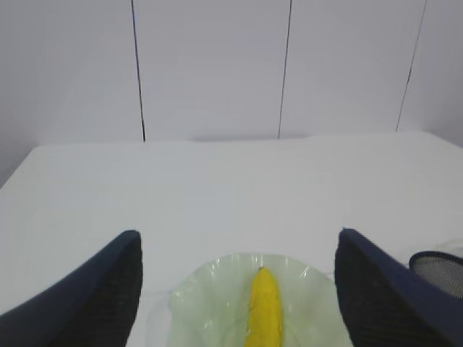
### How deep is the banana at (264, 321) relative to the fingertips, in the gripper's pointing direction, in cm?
20.2 cm.

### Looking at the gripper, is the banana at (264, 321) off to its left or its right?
Right.

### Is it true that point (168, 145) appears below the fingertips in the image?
No.

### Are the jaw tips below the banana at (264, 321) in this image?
No.

